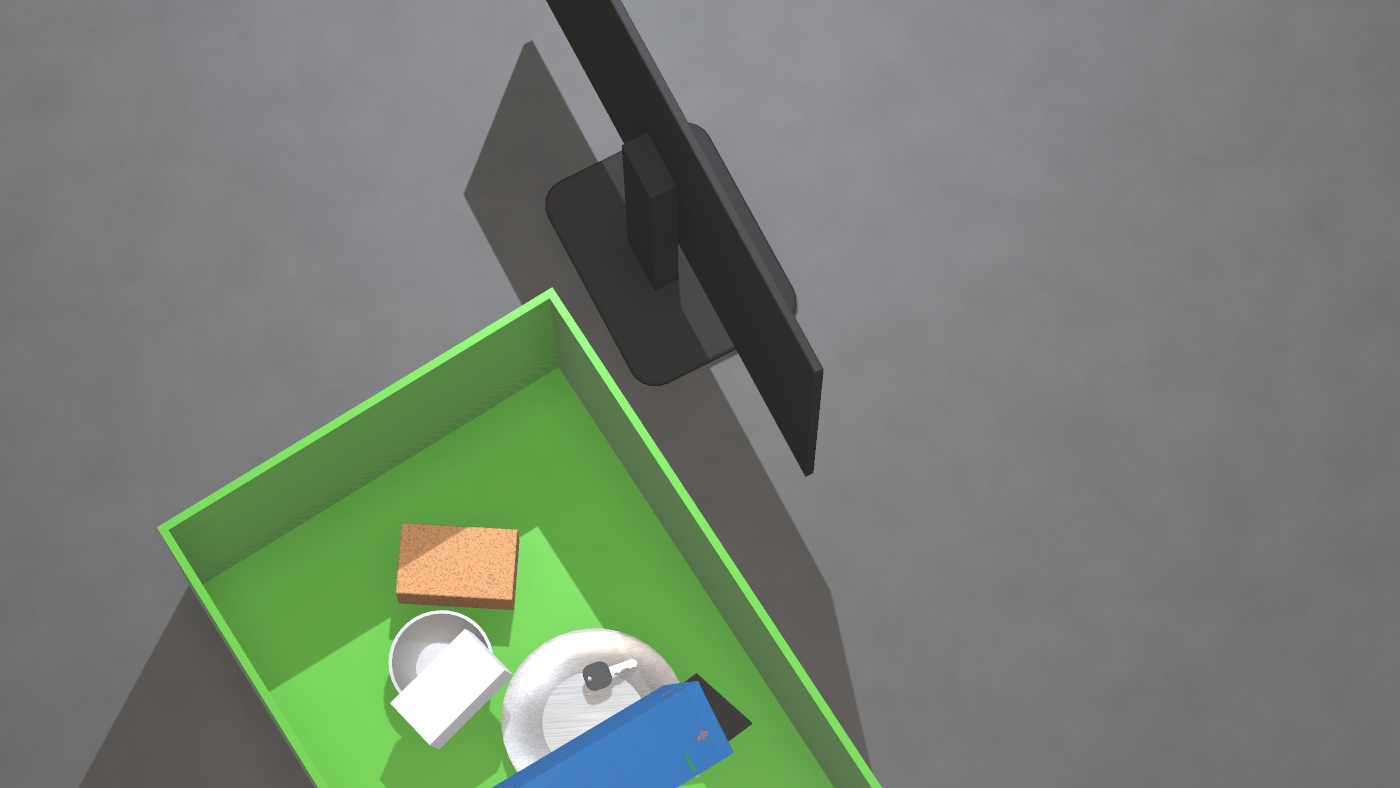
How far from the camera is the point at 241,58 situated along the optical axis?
12.419ft

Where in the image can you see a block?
(451,689)

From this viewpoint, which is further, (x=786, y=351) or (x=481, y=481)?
(x=481, y=481)

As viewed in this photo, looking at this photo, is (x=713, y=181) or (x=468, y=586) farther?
(x=468, y=586)

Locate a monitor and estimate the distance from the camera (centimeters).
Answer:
[676, 238], 359.4 centimeters

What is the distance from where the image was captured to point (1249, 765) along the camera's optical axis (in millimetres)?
3600

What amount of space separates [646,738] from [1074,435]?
1.714 feet

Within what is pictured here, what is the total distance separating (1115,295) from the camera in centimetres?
372.0

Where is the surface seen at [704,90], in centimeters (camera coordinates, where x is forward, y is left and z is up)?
(377.5, -0.4, 28.6)

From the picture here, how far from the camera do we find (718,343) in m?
3.698

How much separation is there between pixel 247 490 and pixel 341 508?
20.6 cm

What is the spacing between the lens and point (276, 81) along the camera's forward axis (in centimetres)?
377.9

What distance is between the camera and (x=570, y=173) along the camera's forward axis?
375.3 cm

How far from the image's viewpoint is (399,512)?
3.662m

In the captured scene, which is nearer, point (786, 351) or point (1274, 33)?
point (786, 351)

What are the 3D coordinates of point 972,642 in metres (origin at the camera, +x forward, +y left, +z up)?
(3.631, -0.247, -0.225)

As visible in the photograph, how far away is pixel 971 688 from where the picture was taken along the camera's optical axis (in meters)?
3.620

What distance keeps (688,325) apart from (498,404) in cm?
19.0

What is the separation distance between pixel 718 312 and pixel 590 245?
0.192m
